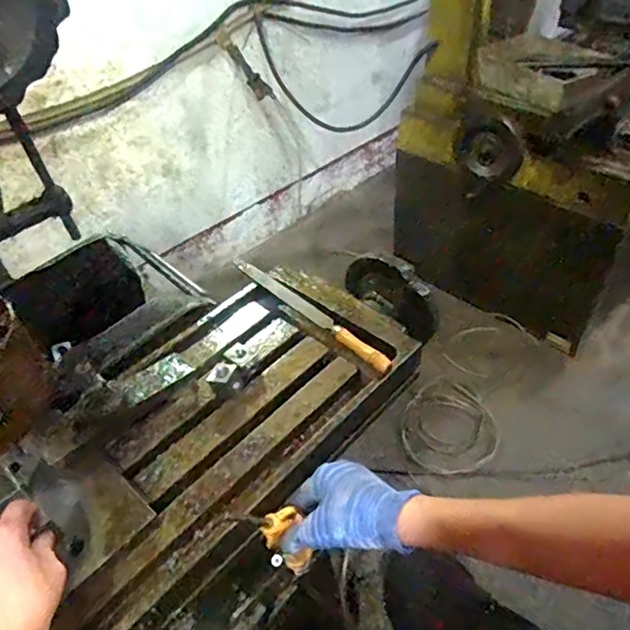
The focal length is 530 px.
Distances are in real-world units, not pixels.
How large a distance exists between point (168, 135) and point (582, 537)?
65.40 inches

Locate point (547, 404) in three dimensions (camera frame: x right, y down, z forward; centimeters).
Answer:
(75.8, 29.2, 173.9)

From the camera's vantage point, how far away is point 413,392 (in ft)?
5.076

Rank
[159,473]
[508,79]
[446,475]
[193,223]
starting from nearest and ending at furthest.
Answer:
1. [159,473]
2. [508,79]
3. [446,475]
4. [193,223]

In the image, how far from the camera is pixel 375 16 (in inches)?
80.73

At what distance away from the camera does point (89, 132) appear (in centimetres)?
153.3

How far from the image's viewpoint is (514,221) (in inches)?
66.55

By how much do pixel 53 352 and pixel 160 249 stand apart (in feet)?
4.132

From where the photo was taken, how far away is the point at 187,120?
1.754 m

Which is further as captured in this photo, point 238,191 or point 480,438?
point 238,191

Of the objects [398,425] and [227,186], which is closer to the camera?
[398,425]

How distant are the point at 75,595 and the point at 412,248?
5.910 feet

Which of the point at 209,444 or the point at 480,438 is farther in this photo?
the point at 480,438

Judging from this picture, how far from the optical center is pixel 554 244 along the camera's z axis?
5.558ft

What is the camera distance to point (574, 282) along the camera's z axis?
1.805 m

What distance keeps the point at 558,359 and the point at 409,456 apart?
24.32 inches

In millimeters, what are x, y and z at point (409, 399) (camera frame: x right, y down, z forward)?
(271, 245, 1541)

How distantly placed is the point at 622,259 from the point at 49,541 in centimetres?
179.8

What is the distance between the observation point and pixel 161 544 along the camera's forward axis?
1.579 ft

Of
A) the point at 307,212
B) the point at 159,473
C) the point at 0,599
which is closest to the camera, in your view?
the point at 0,599

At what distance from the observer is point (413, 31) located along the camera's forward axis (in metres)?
2.101

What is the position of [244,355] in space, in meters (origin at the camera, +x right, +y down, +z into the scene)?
(-0.078, 0.045, 0.595)

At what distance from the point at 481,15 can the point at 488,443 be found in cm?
121.4
